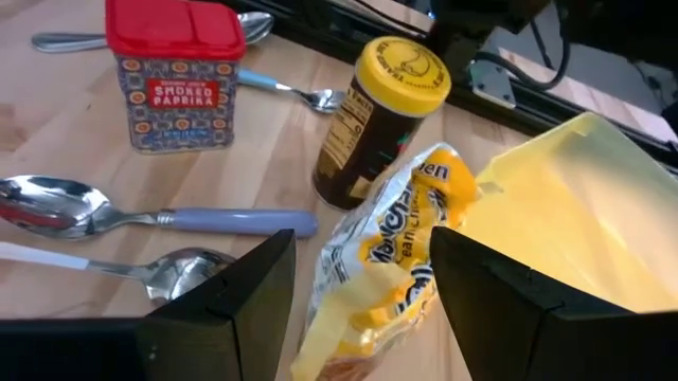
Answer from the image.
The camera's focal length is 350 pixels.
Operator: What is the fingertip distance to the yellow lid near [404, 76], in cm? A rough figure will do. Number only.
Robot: 9
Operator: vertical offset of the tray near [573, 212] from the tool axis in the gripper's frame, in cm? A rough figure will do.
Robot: down: 8
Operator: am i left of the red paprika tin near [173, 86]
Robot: Nope
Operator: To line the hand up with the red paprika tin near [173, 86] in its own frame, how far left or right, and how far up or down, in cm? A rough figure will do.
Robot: left: 10, then up: 4
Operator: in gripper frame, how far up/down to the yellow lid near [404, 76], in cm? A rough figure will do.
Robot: up: 5
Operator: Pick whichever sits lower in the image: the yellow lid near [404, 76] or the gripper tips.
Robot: The gripper tips
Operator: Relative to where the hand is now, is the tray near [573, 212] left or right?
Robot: right
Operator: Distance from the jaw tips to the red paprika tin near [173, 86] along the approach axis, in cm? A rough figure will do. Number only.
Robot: 10
